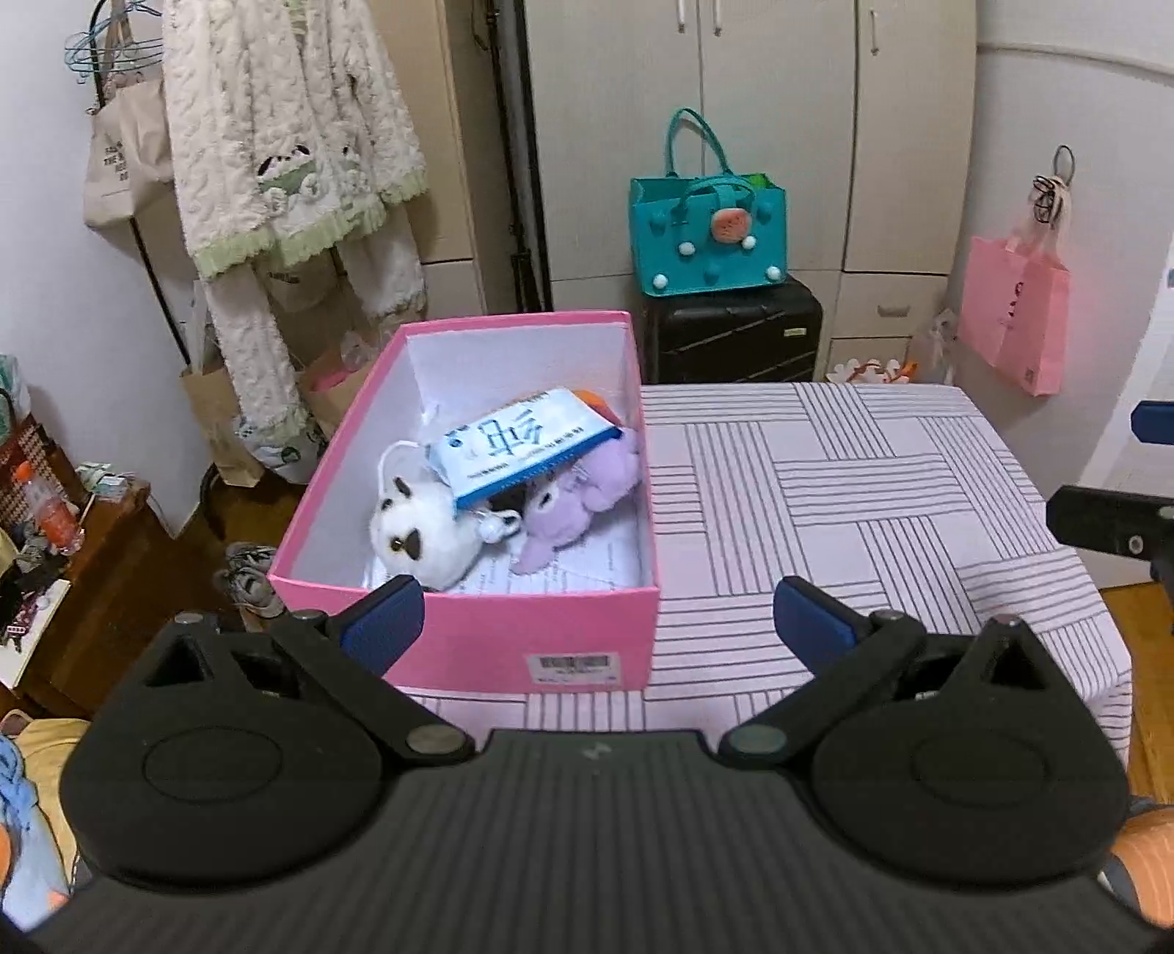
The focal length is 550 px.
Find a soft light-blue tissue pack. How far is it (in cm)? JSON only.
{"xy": [548, 428], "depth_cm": 38.1}
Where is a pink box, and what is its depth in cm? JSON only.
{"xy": [438, 376], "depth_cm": 49.8}
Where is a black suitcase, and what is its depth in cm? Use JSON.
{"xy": [748, 332], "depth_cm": 101.9}
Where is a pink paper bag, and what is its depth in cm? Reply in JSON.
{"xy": [1012, 323], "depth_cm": 86.8}
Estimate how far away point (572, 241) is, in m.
1.11
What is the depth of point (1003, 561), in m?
0.35
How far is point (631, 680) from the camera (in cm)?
30.1
